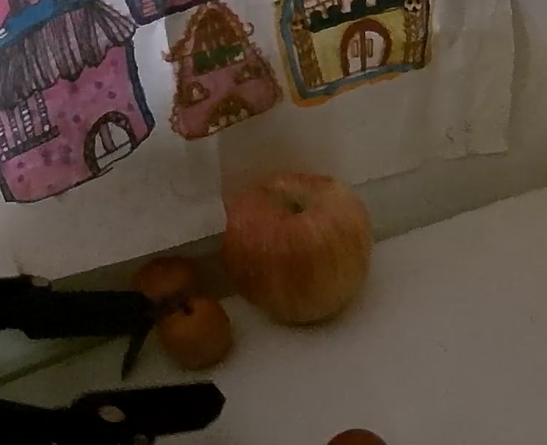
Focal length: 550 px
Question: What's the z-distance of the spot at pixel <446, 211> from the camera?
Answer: about 30.9 centimetres

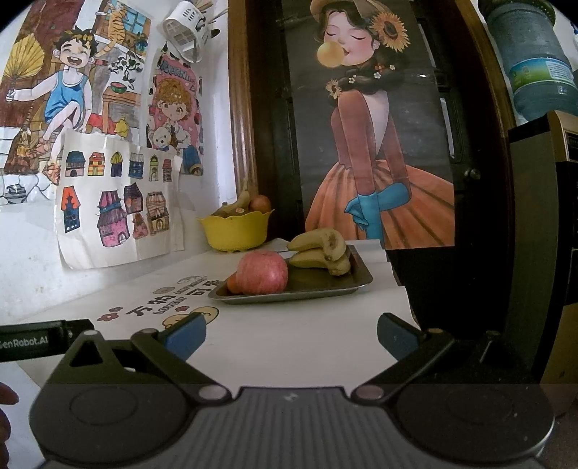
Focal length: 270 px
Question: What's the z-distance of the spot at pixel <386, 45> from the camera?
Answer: about 81.9 centimetres

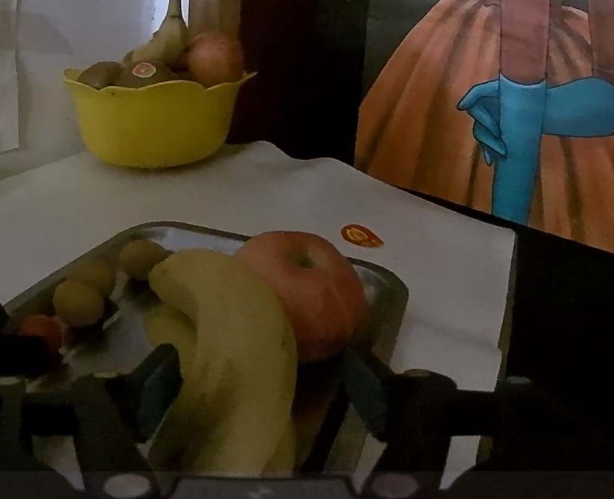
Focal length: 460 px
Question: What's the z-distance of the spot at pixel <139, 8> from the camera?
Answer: about 52.8 centimetres

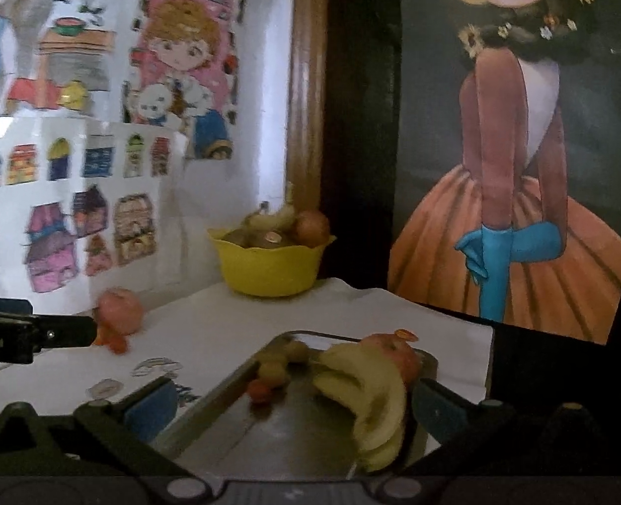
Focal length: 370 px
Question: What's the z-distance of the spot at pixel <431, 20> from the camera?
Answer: about 73.3 centimetres

